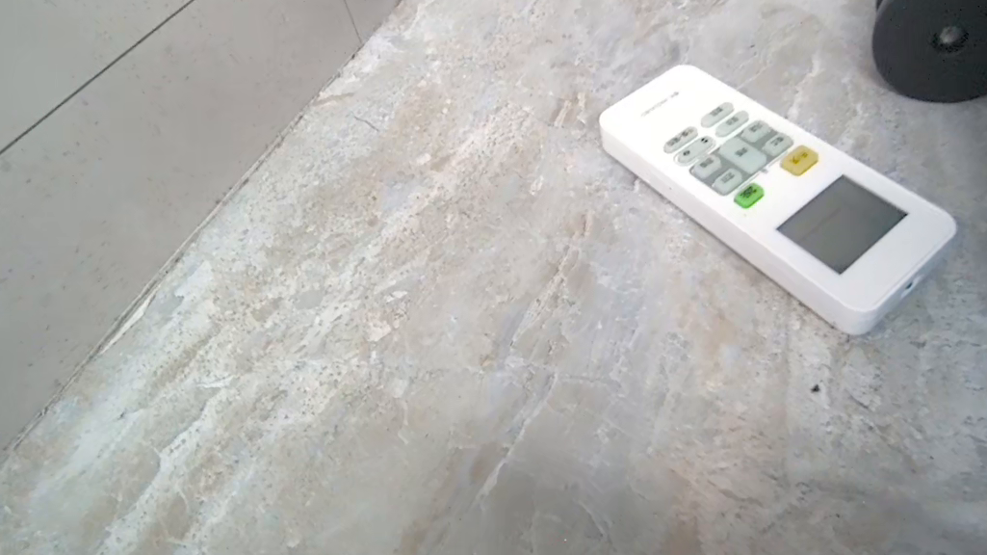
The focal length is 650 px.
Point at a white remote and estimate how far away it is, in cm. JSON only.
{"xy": [824, 224], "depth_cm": 22.0}
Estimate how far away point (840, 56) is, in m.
0.306
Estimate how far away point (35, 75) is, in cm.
26.7
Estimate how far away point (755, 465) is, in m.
0.186
